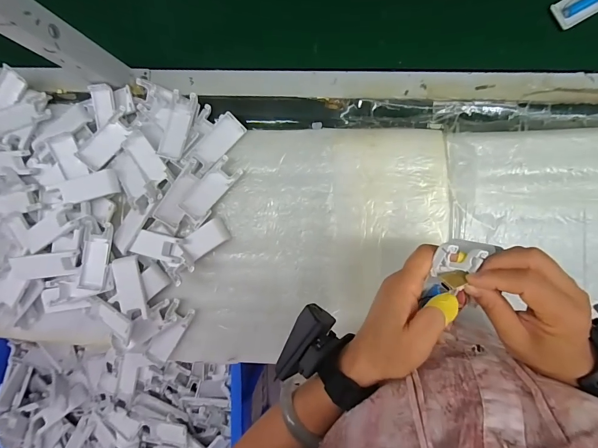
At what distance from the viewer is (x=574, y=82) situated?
0.459m

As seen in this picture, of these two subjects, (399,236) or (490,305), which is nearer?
(490,305)

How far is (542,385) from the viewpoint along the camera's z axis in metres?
0.247

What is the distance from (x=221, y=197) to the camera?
0.527 meters

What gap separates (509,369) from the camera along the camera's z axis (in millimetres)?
269

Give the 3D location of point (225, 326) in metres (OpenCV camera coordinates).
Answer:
(-0.112, 0.157, 0.527)

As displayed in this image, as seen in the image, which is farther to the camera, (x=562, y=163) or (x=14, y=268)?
(x=14, y=268)

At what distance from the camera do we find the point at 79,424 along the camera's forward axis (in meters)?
0.692

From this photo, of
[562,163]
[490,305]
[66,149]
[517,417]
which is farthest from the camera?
[66,149]

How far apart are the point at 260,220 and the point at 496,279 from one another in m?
0.344

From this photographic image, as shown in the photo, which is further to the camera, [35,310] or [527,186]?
[35,310]

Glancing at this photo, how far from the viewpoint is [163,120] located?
534mm

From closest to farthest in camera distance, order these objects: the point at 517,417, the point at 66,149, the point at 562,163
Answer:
the point at 517,417, the point at 562,163, the point at 66,149

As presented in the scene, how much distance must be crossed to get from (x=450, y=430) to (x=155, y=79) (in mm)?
595

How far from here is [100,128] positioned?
0.539 m

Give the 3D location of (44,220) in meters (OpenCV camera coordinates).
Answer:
(-0.394, -0.005, 0.540)

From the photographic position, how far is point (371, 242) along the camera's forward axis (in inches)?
19.29

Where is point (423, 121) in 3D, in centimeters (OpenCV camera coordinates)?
(18.5, -15.1, 49.3)

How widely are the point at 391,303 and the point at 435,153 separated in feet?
0.946

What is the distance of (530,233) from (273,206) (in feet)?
1.216

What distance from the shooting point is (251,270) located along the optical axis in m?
0.523

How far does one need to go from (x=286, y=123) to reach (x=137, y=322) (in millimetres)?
382

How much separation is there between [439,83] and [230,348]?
0.506 metres
